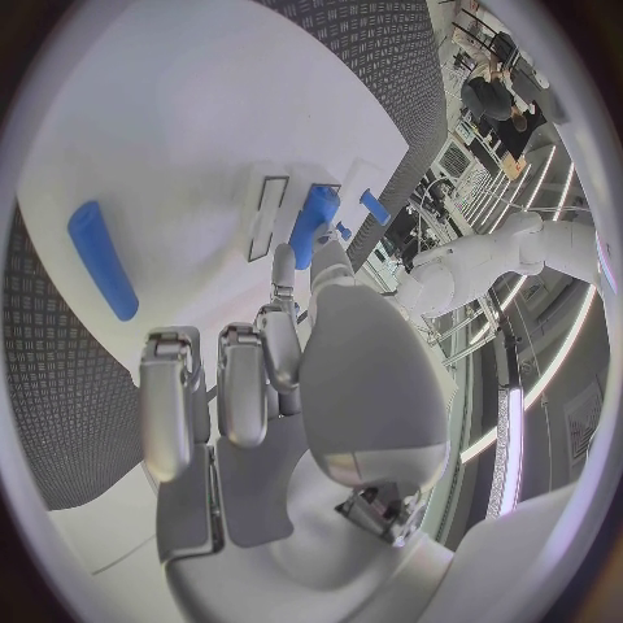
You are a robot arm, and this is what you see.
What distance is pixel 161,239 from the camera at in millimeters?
71
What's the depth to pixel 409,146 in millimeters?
208
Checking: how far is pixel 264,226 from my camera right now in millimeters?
112
